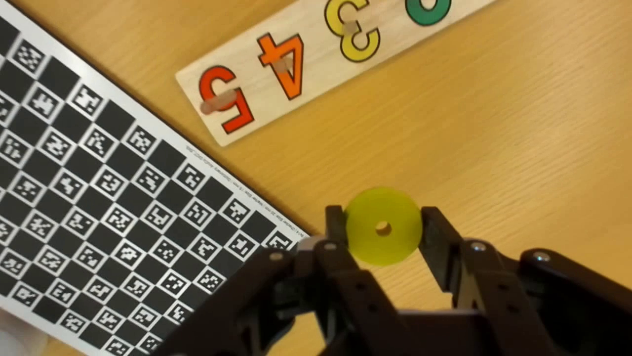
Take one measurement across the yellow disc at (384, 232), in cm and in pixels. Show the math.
Real size: about 3.5 cm
Opposite edges: (382, 187), (386, 264)
Size in pixels = sqrt((386 - 382)^2 + (264 - 187)^2) = 77 px
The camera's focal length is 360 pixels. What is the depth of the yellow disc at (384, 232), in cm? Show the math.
Depth = focal length * real size / size in pixels = 360 * 3.5 / 77 = 16.4 cm
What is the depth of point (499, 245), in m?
0.29
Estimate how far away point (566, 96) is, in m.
0.24
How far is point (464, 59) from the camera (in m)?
0.23
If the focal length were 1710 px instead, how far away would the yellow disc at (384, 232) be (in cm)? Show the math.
Depth = focal length * real size / size in pixels = 1710 * 3.5 / 77 = 77.7 cm
